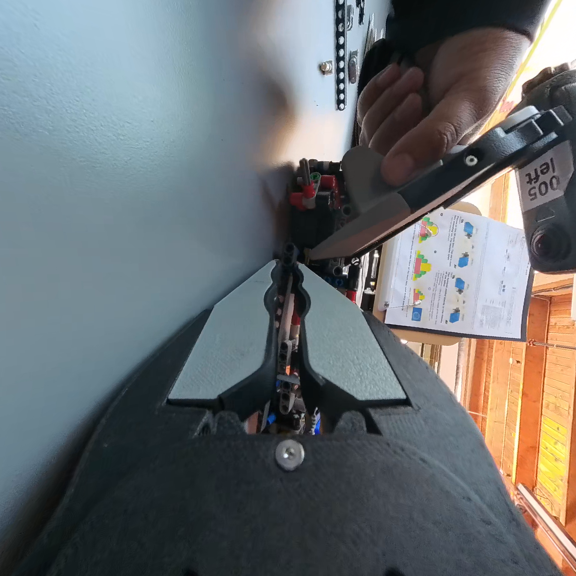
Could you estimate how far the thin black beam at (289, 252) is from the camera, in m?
0.15 m or so.
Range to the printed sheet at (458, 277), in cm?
57 cm, roughly.
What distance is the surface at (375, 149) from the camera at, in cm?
It's roughly 17 cm from the lens.
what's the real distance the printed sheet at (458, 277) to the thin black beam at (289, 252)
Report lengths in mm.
Roughly 578 mm in a straight line.
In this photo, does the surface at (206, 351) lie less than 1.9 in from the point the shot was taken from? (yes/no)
No
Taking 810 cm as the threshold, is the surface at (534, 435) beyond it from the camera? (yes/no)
No
